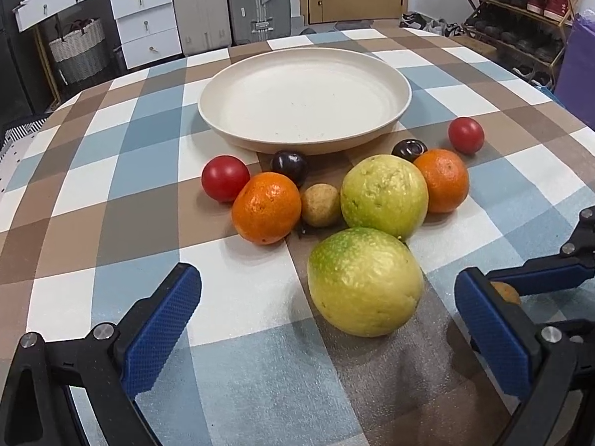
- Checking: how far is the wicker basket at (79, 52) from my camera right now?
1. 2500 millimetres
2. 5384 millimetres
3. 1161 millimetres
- 3
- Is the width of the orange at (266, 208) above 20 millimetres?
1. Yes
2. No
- 1
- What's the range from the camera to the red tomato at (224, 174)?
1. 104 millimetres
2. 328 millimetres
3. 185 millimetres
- 3
